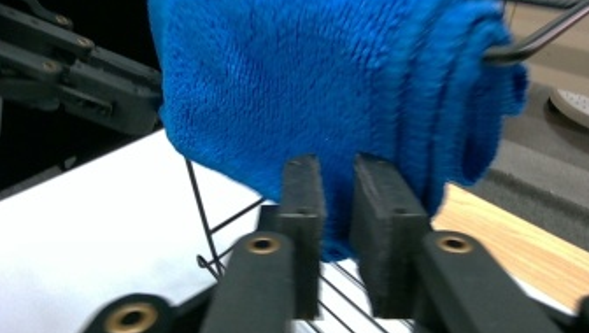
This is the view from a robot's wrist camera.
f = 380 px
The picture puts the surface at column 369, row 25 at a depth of 4.2 in.
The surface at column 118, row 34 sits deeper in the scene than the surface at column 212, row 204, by 35.9 in.
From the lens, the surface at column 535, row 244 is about 15.1 in away.
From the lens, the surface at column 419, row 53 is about 4.0 in away.
